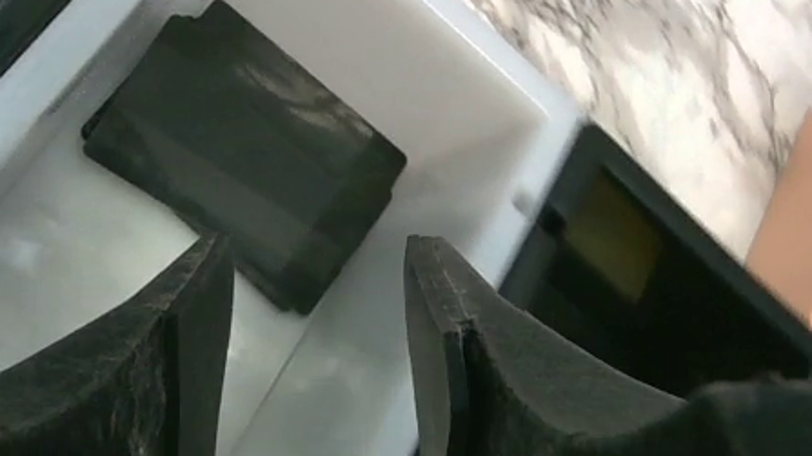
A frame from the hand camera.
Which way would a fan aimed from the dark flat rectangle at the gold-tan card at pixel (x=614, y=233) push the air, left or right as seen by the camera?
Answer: right
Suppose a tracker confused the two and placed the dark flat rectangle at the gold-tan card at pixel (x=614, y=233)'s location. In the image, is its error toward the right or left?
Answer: right
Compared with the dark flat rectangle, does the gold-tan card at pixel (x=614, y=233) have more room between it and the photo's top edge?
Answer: yes
